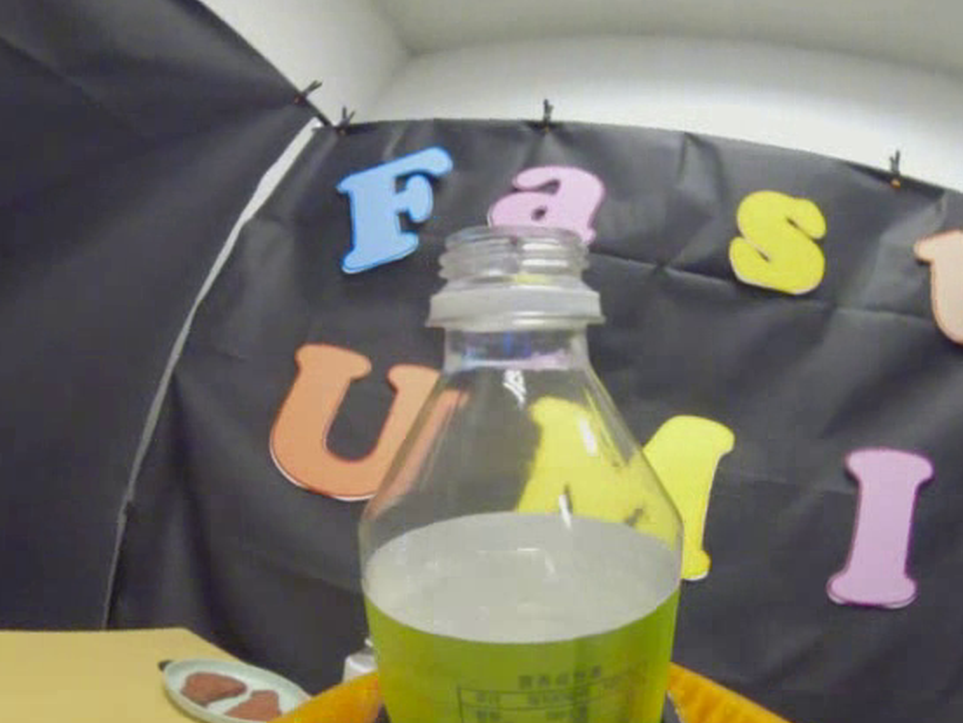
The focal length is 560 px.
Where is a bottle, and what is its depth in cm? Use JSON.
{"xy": [521, 518], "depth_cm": 9.2}
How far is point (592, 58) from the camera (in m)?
1.268
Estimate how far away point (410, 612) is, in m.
0.092
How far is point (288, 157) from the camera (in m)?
1.235
